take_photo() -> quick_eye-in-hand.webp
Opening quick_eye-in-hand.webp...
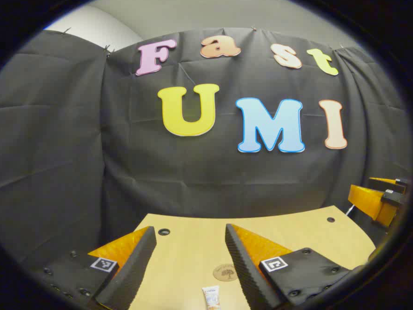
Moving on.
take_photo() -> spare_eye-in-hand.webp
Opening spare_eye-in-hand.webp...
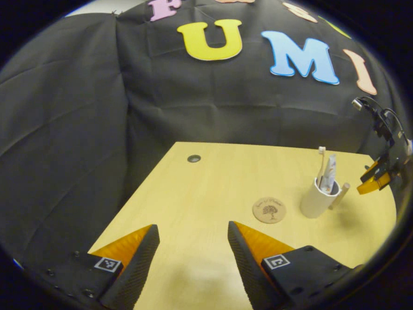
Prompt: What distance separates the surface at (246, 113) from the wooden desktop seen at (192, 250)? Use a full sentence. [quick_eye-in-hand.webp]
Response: The distance of the surface at (246, 113) from the wooden desktop seen at (192, 250) is about 77.0 cm.

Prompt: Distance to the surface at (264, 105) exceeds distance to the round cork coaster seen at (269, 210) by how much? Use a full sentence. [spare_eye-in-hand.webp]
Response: From the viewpoint, the surface at (264, 105) is farther than the round cork coaster seen at (269, 210) by approximately 25.5 cm.

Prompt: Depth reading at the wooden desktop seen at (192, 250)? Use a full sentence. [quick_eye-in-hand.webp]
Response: The range from the camera to the wooden desktop seen at (192, 250) is 47.9 cm.

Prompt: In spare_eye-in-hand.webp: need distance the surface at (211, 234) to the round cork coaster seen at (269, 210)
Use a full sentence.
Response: Measured point to point, the surface at (211, 234) and the round cork coaster seen at (269, 210) are 19.1 cm apart.

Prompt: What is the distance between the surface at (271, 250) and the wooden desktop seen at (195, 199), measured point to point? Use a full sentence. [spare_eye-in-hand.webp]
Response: Taking depth into account, the surface at (271, 250) and the wooden desktop seen at (195, 199) are 38.6 cm apart.

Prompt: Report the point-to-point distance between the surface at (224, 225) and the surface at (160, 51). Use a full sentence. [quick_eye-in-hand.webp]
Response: distance from the surface at (224, 225) to the surface at (160, 51) is roughly 126.5 cm

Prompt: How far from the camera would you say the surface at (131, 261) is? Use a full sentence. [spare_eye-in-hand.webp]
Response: The surface at (131, 261) sits 6.6 cm from the camera.

